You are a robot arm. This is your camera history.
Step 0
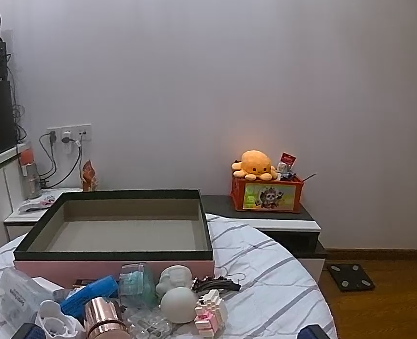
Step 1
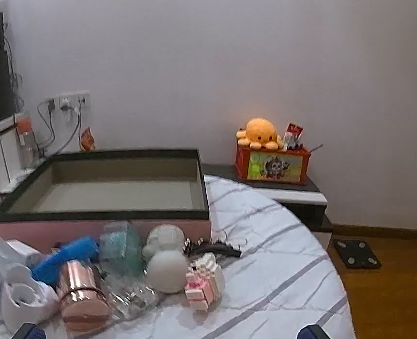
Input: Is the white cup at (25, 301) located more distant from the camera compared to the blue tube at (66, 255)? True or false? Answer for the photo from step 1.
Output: False.
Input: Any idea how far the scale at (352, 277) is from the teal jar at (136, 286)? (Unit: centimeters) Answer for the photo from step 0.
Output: Best guess: 165 cm.
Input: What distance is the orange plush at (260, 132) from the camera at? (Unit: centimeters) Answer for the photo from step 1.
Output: Maybe 132 cm.
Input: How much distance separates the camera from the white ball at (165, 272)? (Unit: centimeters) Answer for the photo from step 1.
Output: The depth is 28 cm.
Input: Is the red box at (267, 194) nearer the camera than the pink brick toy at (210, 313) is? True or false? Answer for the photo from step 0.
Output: False.
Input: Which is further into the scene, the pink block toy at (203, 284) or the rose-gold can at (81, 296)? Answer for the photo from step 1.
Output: It would be the pink block toy.
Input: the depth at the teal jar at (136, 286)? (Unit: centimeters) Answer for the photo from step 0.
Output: Around 31 cm.
